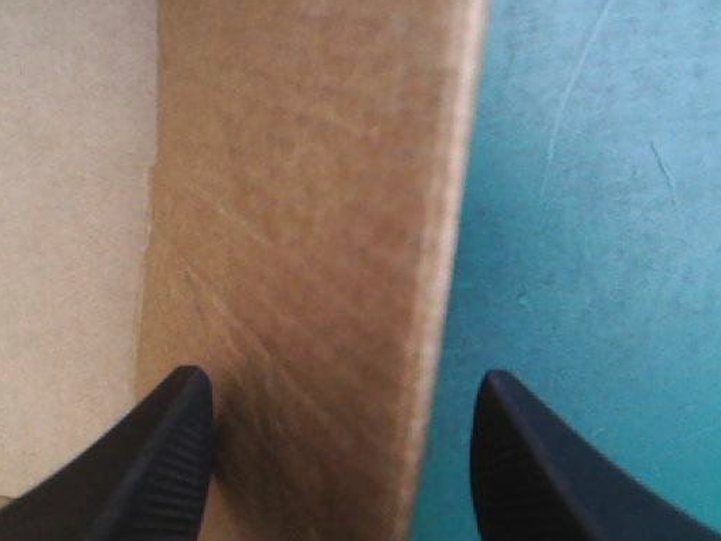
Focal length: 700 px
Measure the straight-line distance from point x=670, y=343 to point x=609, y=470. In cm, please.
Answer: 10.7
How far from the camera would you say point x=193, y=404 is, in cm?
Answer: 10.6
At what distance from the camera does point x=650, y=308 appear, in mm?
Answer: 183
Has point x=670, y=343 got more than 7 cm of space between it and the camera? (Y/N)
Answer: Y
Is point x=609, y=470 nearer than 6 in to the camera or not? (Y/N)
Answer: Y
